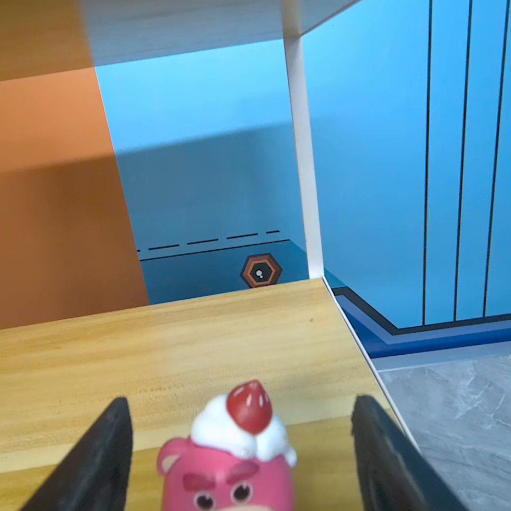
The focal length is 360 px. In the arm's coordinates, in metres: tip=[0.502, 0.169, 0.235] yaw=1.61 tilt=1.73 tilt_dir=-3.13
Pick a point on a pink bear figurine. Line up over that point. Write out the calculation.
Pink bear figurine: pixel (227, 490)
Where the gripper would land: (238, 417)
Gap right in the picture ≈ -0.004 m
Gap up in the picture ≈ -0.009 m
Picture right, in the arm's axes = (cos(yaw), sin(yaw)) = (cos(1.61), sin(1.61)) = (-0.039, 0.999)
Picture up, in the arm's axes = (-sin(yaw), cos(yaw)) = (-0.999, -0.039)
Move = gap right · picture right + gap up · picture up = -0.004 · (-0.039, 0.999) + (-0.009) · (-0.999, -0.039) = (0.009, -0.004) m
New position = tip + move = (0.502, 0.169) + (0.009, -0.004) = (0.511, 0.165) m
Length of the move = √(0.009² + (-0.004)²) = 0.010 m
Lined up before the move (within 0.02 m)? 0.010 < 0.02, so yes
